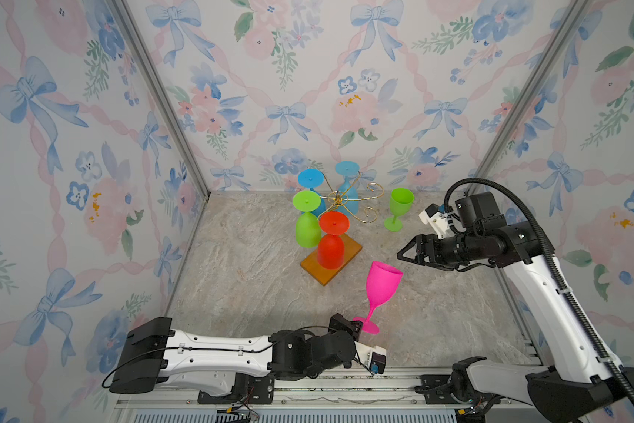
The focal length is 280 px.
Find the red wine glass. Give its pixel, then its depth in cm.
(332, 224), 69.3 cm
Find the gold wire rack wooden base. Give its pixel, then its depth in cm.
(342, 197), 78.3 cm
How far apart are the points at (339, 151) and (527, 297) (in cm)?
82.3
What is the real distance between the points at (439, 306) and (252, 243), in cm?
70.3
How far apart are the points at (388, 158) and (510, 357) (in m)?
0.785
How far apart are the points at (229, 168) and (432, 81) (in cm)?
83.1
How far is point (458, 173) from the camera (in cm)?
119.2
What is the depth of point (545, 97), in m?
0.859
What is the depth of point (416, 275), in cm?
98.3
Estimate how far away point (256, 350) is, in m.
0.498
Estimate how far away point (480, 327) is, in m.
0.870
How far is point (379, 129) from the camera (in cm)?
103.9
